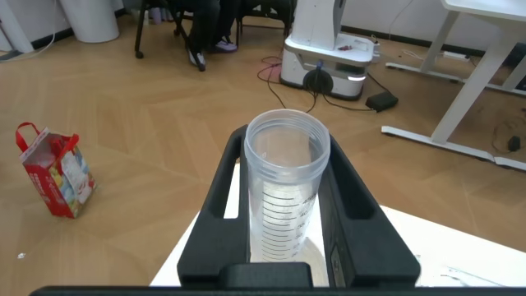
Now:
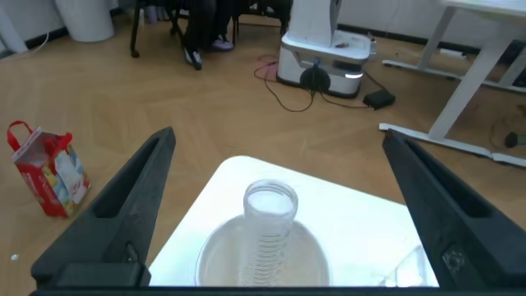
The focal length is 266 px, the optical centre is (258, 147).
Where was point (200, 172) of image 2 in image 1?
[203, 173]
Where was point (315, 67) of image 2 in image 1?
[318, 69]
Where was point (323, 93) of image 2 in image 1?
[326, 95]
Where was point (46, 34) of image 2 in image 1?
[52, 35]
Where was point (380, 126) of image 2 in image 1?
[383, 128]
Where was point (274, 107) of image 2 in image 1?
[276, 109]
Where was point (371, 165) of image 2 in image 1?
[373, 168]
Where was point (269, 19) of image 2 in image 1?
[273, 20]
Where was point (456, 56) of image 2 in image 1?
[459, 58]
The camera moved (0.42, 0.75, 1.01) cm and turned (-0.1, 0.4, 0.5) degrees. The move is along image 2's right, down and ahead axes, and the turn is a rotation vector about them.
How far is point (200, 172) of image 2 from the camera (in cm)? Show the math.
Match in image 1: (203, 173)
Lens distortion: small
With the camera's turn undone = (203, 173) rotated by (0.1, -0.4, -0.5) degrees = (201, 173)
Disparity in x = 201 - 200 = 1 px, too small to triangulate
Depth: about 123.9 cm
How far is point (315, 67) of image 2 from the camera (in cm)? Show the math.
Match in image 1: (318, 69)
Lens distortion: small
With the camera's turn undone = (318, 69) rotated by (0.1, -0.4, -0.5) degrees = (315, 68)
Disparity in y = 68 - 67 = 1 px, too small to triangulate
Depth: about 169.1 cm
